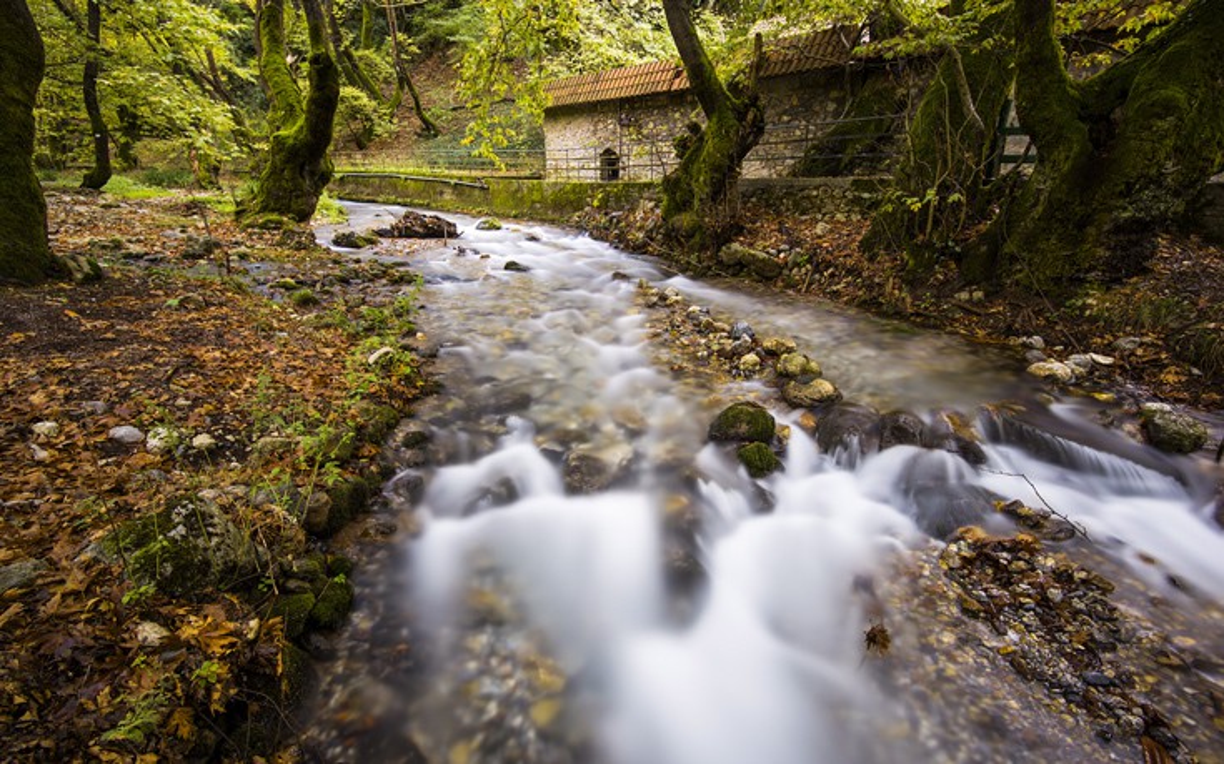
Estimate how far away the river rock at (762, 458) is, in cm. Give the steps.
Edges: (745, 443), (769, 475)
True span ~ 32.7 cm
Span in pixels = sqrt((769 - 745)**2 + (475 - 443)**2) = 40 px
Focal length ~ 540 px
Depth = focal length * true span / span in pixels = 540 * 32.7 / 40 = 441.4 cm
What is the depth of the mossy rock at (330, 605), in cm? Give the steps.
Edges: (342, 574), (316, 630)
True span ~ 33.2 cm
Span in pixels = sqrt((342 - 316)**2 + (630 - 574)**2) = 62 px
Depth = focal length * true span / span in pixels = 540 * 33.2 / 62 = 289.2 cm
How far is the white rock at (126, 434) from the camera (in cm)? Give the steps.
Edges: (108, 434), (144, 435)
True span ~ 22.0 cm
Span in pixels = sqrt((144 - 108)**2 + (435 - 434)**2) = 36 px
Depth = focal length * true span / span in pixels = 540 * 22.0 / 36 = 330.0 cm
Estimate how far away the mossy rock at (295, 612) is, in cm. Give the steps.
Edges: (293, 593), (293, 639)
True span ~ 22.5 cm
Span in pixels = 639 - 593 = 46 px
Depth = focal length * true span / span in pixels = 540 * 22.5 / 46 = 264.1 cm
